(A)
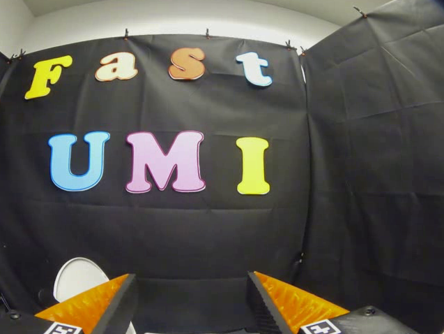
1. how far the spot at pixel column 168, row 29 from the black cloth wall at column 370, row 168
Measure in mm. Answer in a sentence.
The 3D distance between the spot at pixel column 168, row 29 and the black cloth wall at column 370, row 168 comes to 1519 millimetres.
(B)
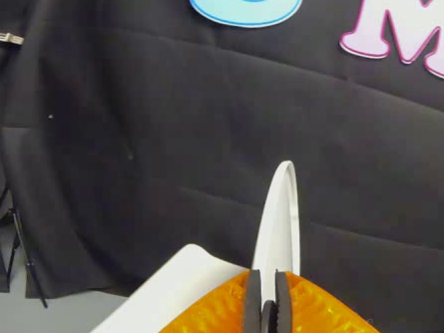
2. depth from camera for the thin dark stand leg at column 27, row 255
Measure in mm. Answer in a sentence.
In camera coordinates, the thin dark stand leg at column 27, row 255 has a depth of 983 millimetres.
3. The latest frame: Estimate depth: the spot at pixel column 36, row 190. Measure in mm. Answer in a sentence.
The camera depth at the spot at pixel column 36, row 190 is 928 millimetres.
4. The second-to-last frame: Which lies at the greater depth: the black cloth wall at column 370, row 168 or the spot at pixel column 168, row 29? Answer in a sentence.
Between the black cloth wall at column 370, row 168 and the spot at pixel column 168, row 29, the one lying at greater depth is the spot at pixel column 168, row 29.
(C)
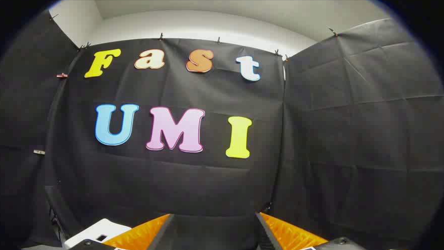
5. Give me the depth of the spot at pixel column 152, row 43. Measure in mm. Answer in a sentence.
In this image, the depth of the spot at pixel column 152, row 43 is roughly 1216 millimetres.
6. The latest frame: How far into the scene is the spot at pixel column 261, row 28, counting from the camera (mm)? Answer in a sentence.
The estimated depth of the spot at pixel column 261, row 28 from the camera is 1637 millimetres.
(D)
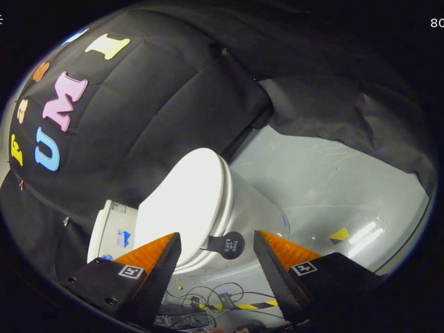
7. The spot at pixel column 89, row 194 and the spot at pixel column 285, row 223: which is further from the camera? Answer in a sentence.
Comparing how far the spot at pixel column 89, row 194 and the spot at pixel column 285, row 223 are from the camera, the farther is the spot at pixel column 89, row 194.
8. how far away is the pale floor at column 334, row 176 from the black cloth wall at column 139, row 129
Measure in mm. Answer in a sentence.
Between the black cloth wall at column 139, row 129 and the pale floor at column 334, row 176, the distance is 915 millimetres.
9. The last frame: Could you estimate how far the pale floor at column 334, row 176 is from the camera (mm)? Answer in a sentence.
The pale floor at column 334, row 176 appears at a camera distance of 483 millimetres.
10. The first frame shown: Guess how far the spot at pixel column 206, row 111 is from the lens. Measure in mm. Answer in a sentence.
The distance from the camera to the spot at pixel column 206, row 111 is 1139 millimetres.
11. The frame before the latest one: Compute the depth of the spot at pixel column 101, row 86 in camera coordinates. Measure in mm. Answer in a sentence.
Along the camera's viewing axis, the spot at pixel column 101, row 86 is 990 millimetres out.
